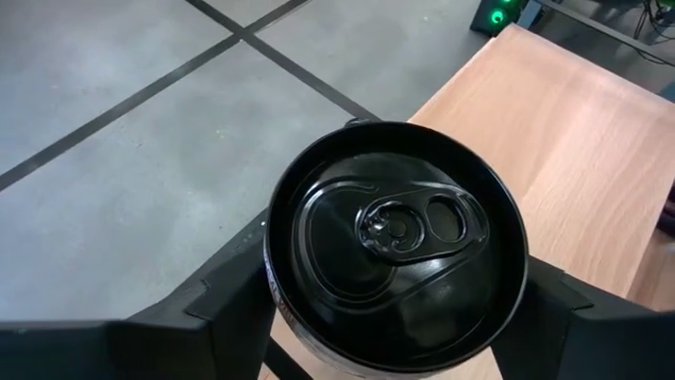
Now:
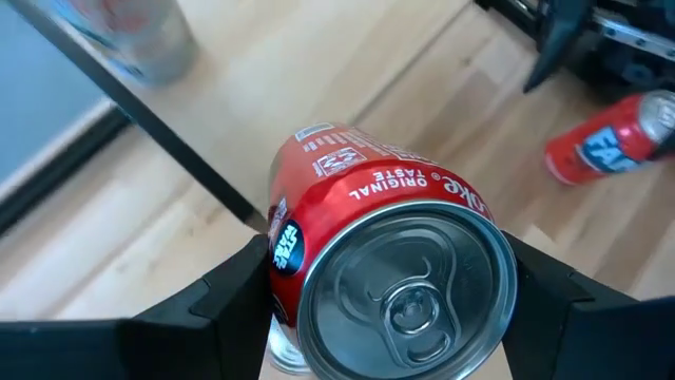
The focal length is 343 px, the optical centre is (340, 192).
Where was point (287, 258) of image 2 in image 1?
moved
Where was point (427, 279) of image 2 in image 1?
moved
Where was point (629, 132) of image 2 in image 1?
out of view
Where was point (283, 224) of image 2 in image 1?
moved
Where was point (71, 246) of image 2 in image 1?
out of view
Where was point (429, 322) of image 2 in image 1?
moved
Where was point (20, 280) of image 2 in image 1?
out of view
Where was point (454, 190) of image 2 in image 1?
moved
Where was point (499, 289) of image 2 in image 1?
on the gripper
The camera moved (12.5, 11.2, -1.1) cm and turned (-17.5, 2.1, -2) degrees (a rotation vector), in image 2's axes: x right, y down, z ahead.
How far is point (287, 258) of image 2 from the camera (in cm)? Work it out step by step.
Same point in image 1: it moved, so can't triangulate
Estimated depth ≈ 8.0 cm
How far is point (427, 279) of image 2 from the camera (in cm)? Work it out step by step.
Same point in image 1: it moved, so can't triangulate
Estimated depth ≈ 8.0 cm
